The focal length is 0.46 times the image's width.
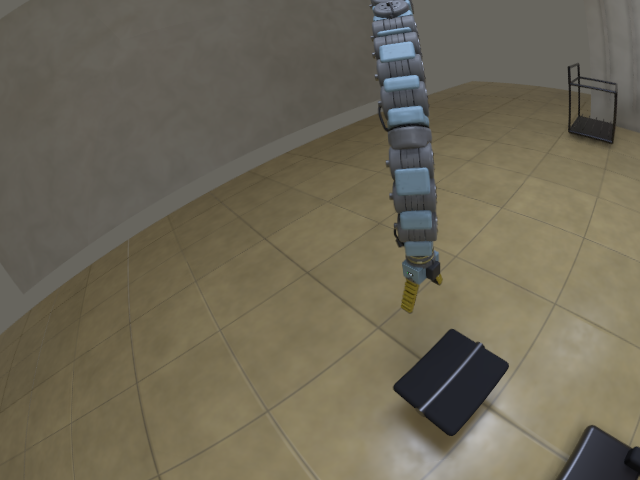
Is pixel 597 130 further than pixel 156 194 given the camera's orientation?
No

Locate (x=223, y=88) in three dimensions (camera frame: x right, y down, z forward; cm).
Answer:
(-124.4, -195.3, 332.1)

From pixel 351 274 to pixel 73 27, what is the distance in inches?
158.50

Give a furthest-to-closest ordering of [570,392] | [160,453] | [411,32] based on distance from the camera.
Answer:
[160,453]
[570,392]
[411,32]

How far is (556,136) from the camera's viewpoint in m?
1.98

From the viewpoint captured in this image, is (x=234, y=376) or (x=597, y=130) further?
(x=597, y=130)

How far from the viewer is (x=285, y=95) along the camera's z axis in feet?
12.57

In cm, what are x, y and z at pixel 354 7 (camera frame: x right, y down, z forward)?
(57.3, -386.3, 381.9)

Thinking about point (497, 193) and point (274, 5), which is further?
point (274, 5)

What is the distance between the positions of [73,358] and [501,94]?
5744 millimetres

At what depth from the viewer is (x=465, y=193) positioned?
63.76 inches

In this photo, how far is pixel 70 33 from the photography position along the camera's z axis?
1.92 metres

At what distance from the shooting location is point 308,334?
1.11m

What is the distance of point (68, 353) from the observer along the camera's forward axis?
1.34 metres

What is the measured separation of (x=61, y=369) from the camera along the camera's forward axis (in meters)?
1.22

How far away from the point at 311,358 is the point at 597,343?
3.463ft

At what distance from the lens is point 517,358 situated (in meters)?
0.76

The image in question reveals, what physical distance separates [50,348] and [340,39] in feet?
17.22

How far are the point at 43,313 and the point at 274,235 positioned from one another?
2.48m

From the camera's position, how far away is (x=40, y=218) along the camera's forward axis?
245.7 cm

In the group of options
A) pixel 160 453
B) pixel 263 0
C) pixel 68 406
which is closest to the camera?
pixel 160 453

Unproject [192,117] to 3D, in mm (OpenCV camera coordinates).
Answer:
(-1598, -1535, 3244)

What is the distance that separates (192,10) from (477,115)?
3.70m
